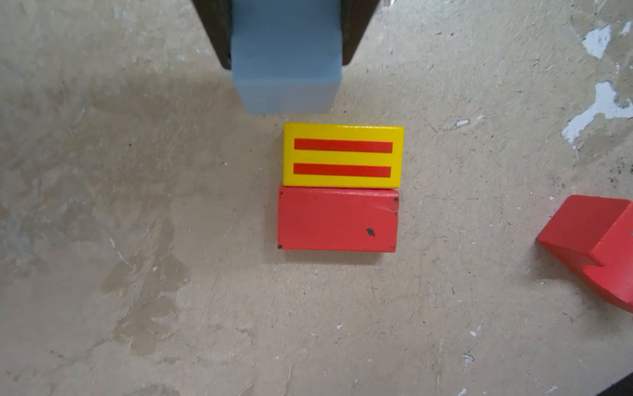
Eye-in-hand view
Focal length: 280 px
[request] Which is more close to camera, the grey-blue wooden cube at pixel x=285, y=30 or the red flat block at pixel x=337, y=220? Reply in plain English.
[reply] The grey-blue wooden cube is nearer the lens.
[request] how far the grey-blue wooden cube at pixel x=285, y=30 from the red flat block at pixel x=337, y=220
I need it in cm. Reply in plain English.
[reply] Best guess: 8.4 cm.
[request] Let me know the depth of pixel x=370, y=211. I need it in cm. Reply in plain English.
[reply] Estimated at 14.3 cm.
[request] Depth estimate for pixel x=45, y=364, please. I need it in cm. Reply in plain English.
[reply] 14.7 cm from the camera.
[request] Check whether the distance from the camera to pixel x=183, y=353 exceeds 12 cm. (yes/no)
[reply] yes
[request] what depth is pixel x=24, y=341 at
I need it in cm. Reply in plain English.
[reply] Depth: 14.5 cm.
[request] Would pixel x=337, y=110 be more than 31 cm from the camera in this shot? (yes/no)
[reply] no
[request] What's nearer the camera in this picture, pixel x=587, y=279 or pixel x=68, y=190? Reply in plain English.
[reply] That's pixel x=68, y=190.
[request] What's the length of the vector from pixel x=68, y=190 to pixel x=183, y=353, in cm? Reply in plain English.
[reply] Estimated: 10.4 cm.
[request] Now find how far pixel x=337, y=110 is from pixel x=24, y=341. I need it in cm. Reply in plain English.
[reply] Looks like 21.1 cm.
